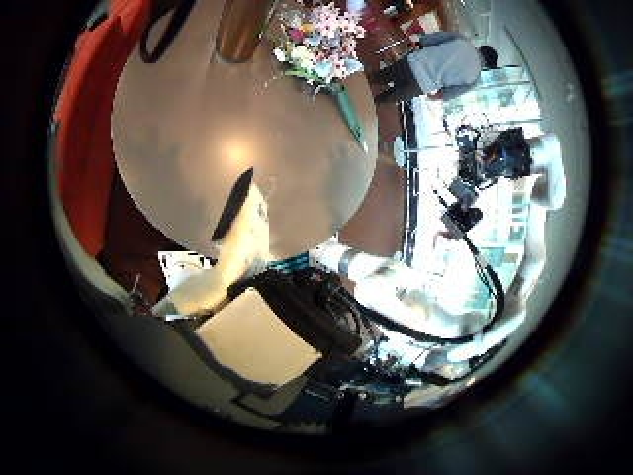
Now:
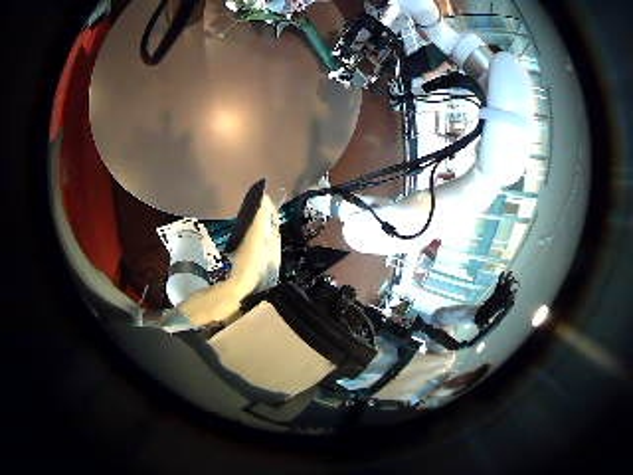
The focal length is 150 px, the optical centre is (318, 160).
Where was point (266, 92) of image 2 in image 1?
[296, 149]
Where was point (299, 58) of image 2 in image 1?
[329, 121]
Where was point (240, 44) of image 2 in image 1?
[281, 98]
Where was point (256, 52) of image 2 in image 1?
[293, 109]
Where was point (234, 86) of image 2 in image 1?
[269, 138]
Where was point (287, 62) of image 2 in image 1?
[319, 123]
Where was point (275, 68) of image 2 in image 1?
[308, 128]
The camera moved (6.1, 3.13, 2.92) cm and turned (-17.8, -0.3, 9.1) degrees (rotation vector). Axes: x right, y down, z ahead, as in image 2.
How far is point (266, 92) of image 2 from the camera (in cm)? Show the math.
Same point in image 1: (296, 149)
Lens distortion: too large to triangulate
Depth by eye ≈ 34.2 cm
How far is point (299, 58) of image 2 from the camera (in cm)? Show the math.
Same point in image 1: (329, 121)
Lens distortion: too large to triangulate
Depth by eye ≈ 38.9 cm
